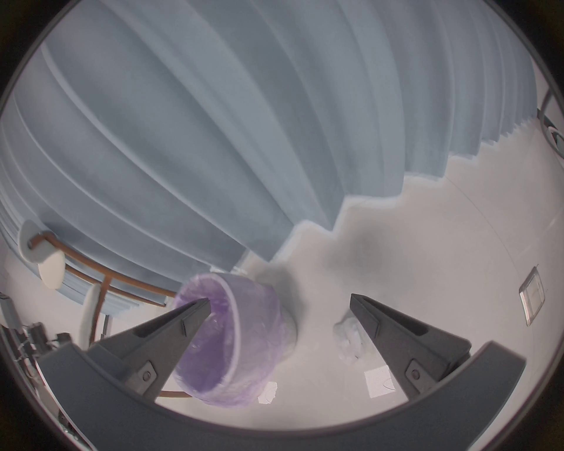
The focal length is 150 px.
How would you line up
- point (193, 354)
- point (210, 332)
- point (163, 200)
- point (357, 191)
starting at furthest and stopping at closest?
point (357, 191), point (163, 200), point (210, 332), point (193, 354)

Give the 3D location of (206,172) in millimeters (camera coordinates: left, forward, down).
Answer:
(144, 263, -103)

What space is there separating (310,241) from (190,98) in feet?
1.521

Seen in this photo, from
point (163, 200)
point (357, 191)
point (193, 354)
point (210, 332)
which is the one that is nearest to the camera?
point (193, 354)

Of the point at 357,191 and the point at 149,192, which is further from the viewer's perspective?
the point at 357,191

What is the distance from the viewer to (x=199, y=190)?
10.44 inches

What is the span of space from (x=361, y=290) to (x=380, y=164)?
1.008ft

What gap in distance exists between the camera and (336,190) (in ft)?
1.341

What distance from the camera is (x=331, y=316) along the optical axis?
1.063 feet

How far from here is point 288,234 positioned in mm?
491

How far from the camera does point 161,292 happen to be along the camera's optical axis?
466 mm

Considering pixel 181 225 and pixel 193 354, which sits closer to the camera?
pixel 193 354

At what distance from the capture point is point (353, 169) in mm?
366

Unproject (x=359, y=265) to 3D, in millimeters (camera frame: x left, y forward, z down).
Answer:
(-198, 353, 98)

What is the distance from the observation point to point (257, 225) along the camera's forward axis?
391 millimetres

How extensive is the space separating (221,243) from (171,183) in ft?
0.916

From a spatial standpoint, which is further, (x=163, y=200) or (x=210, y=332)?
(x=163, y=200)

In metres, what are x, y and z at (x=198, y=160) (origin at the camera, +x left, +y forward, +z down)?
(0.152, 0.244, -0.121)

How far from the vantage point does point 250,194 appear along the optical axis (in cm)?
35.3

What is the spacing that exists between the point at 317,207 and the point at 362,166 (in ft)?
0.522

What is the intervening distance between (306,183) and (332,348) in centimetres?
37.6

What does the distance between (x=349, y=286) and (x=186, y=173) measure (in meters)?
0.427

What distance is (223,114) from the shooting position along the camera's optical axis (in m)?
0.226
